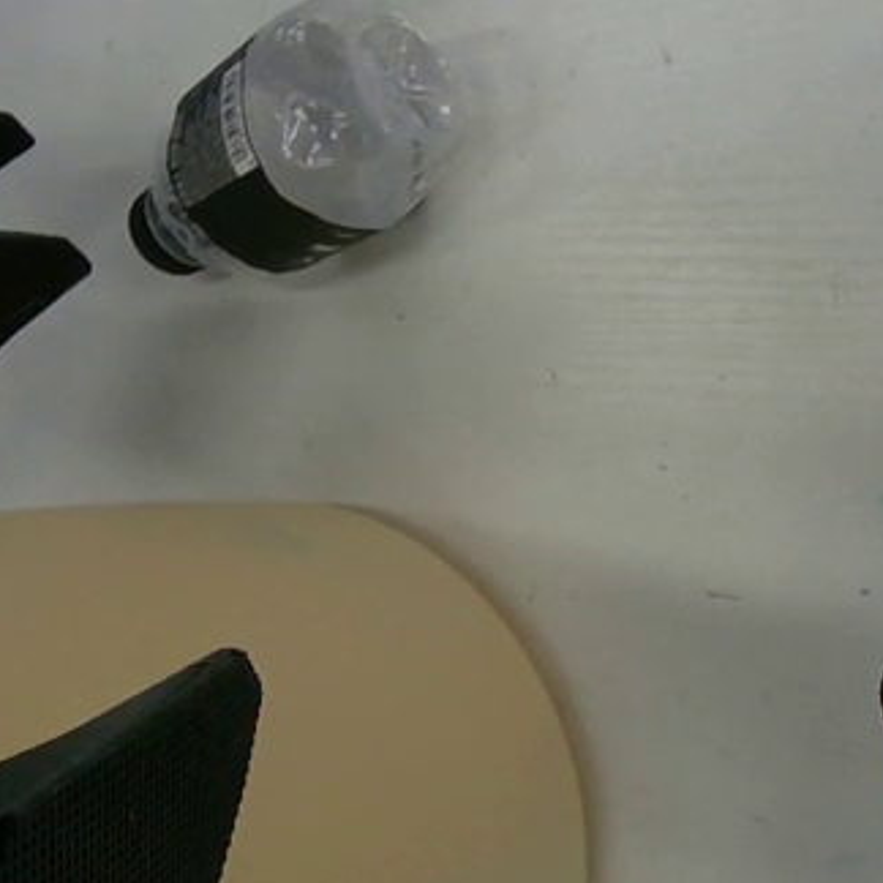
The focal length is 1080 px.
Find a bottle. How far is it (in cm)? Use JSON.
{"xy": [320, 132], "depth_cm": 27.8}
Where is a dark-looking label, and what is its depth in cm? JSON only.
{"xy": [222, 186], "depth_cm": 30.2}
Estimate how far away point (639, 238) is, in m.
0.30
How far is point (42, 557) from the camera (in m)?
0.23
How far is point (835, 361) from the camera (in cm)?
27.4
